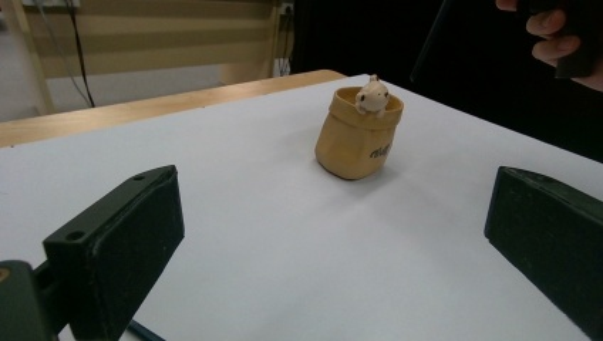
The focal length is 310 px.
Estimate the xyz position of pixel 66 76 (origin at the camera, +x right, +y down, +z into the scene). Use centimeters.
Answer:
(-98.3, -39.6, 127.9)

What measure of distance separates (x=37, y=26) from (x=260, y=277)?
1.478m

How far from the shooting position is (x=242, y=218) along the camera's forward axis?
254 millimetres

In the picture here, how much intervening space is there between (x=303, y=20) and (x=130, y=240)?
163.5 cm

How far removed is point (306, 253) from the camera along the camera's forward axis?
234 mm

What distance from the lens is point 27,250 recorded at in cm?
19.9

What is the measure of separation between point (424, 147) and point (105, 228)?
1.357 feet

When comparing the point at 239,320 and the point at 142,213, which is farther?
the point at 239,320

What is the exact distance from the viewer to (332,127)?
0.310m

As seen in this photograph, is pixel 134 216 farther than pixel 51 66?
No

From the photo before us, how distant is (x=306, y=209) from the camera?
0.276 metres

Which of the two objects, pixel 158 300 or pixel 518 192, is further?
pixel 158 300

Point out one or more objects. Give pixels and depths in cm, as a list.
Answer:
- holder (360, 134): 29.5 cm

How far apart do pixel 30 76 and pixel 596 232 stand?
1.734 metres

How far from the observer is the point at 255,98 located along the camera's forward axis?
1.542ft

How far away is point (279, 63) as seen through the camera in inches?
78.56

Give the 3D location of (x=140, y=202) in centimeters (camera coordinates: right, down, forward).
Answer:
(-3.7, 0.7, 7.0)

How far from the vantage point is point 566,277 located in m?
0.068
